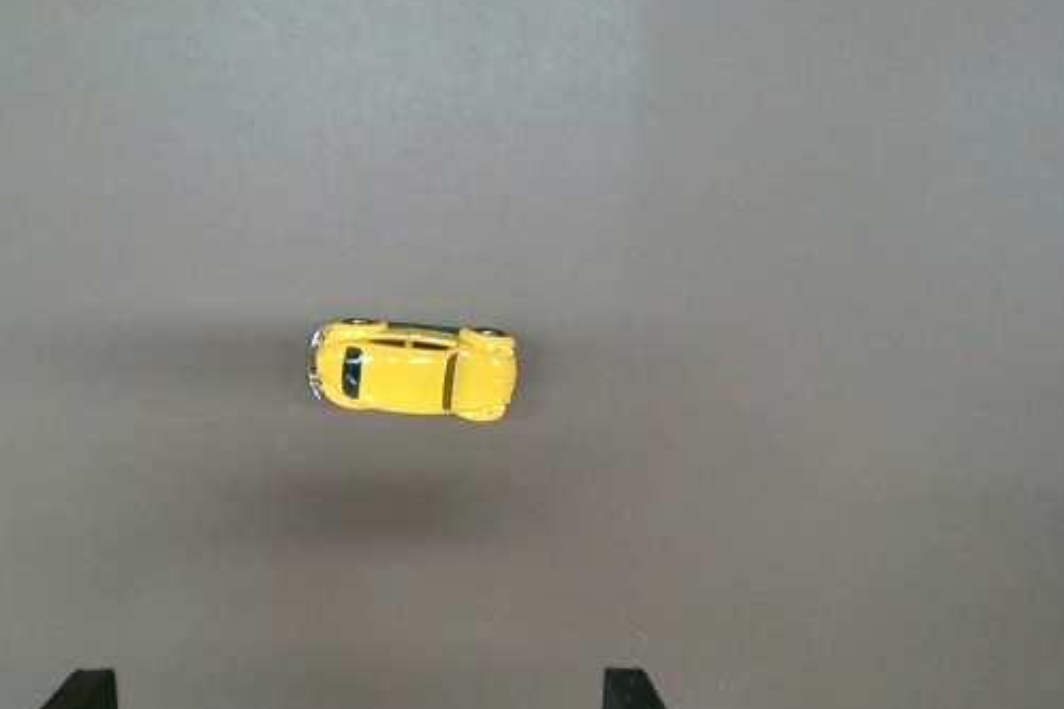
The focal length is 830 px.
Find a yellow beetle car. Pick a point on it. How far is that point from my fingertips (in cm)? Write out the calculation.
Where the fingertips would meet: at (362, 687), depth ≈ 16.4 cm
Yellow beetle car: at (368, 366), depth ≈ 41.7 cm
Forward = object depth − fingertip depth = 41.7 − 16.4 = 25.3 cm
Right of the fingertips ≈ -1.3 cm
Down from the fingertips ≈ -6.6 cm
Distance = √(forward² + right² + down²) = √(25.3² + (-1.3)² + (-6.6)²) = 26.2 cm
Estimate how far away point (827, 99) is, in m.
0.427
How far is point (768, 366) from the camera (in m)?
0.460
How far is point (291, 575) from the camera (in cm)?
47.9
